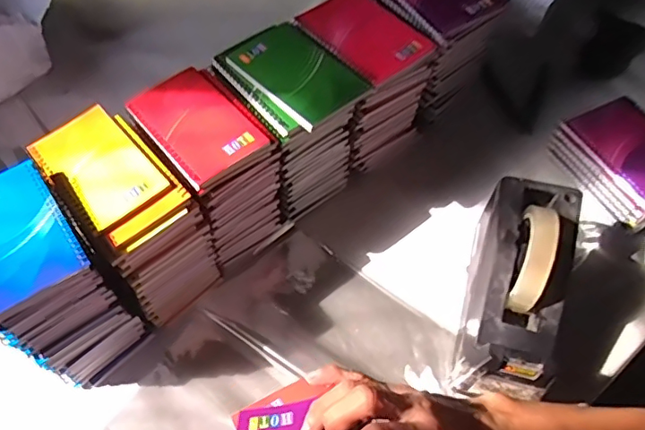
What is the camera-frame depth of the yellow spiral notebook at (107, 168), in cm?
49.3
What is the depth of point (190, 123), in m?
0.503
